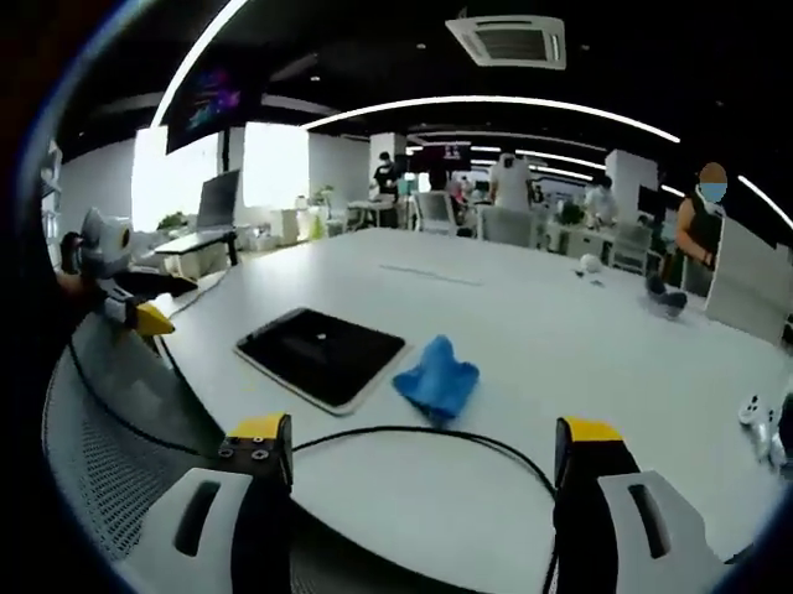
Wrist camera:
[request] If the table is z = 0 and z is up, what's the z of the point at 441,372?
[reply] It's 2.6 cm up.
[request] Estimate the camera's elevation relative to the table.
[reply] The camera is at 21.3 cm.
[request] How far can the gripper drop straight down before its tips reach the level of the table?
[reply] The tips are 10.9 cm up.
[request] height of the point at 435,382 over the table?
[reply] It's 2.3 cm up.
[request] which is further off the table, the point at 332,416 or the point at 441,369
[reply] It's the point at 441,369.
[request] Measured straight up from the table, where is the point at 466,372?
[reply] It's 1.9 cm up.
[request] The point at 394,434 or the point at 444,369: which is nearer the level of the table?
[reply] It's the point at 394,434.
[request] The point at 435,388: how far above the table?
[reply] Its height is 2.1 cm.
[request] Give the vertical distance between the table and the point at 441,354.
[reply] Its height is 3.4 cm.
